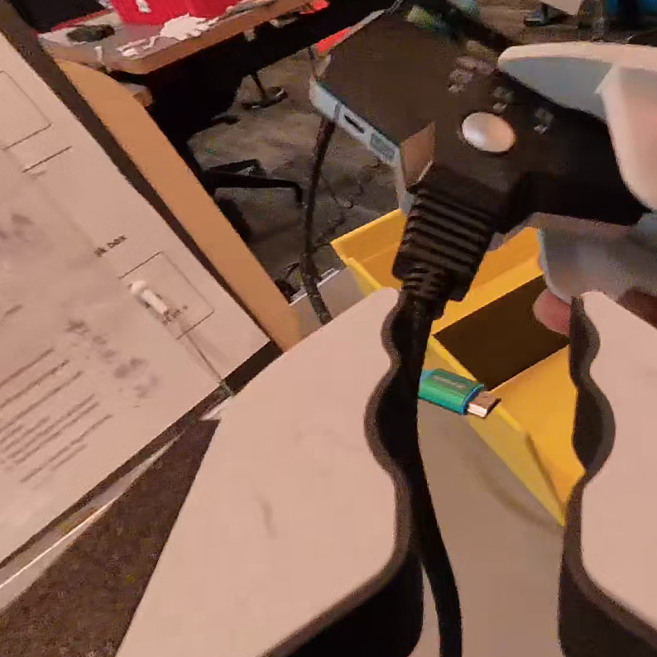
How far away from the viewer does pixel 595,320 sit?
=> 10.7 centimetres
Okay, pixel 82,108 versus pixel 553,592: which one's closer to the camera?
=> pixel 553,592
Estimate the camera's range to pixel 244,526.
=> 8.0 centimetres
